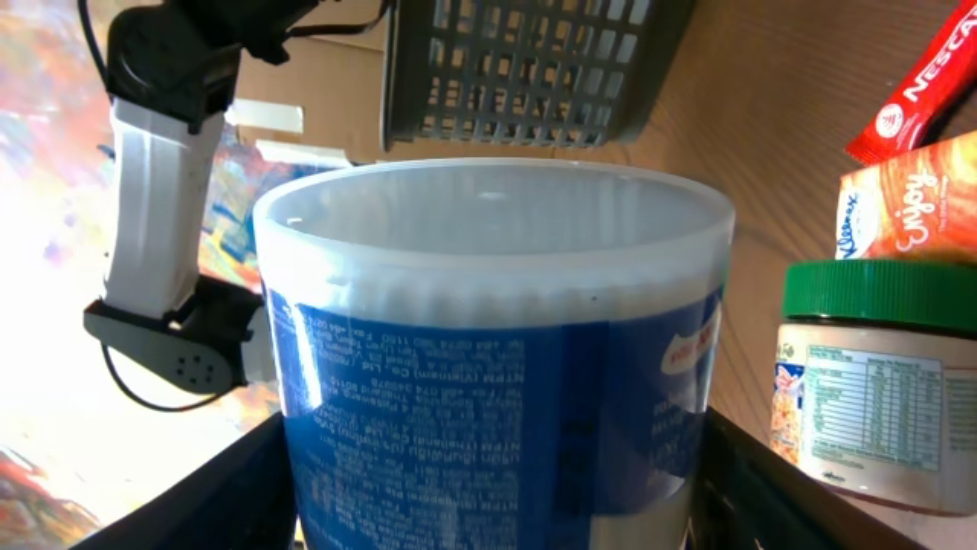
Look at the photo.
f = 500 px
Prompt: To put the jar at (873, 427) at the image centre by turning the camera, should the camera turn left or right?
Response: right

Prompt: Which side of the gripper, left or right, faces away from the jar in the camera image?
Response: left

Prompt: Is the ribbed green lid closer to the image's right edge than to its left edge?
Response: yes

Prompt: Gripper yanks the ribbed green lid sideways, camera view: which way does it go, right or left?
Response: left

